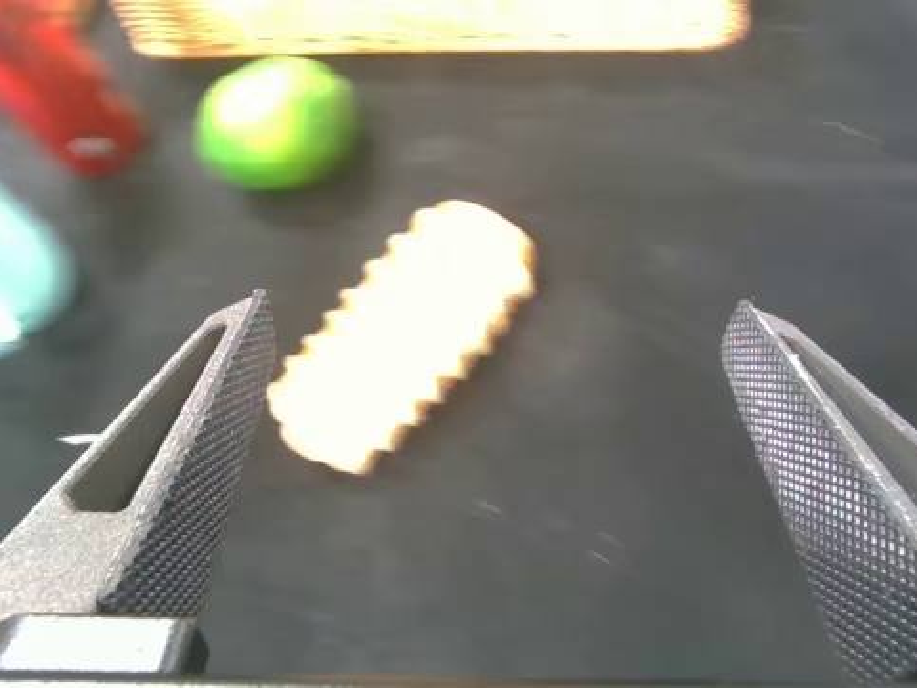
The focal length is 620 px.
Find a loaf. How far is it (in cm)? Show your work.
Pixel: (404, 335)
Edges: (294, 452), (507, 221)
Size in the image = √((507 - 294)² + (452 - 221)²) = 314 px
Actual size ≈ 15.4 cm
Depth = focal length · actual size / size in the image = 620 · 15.4 / 314 = 30.4 cm
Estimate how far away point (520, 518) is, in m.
0.274
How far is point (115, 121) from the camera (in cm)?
37.4
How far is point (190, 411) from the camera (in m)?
0.096
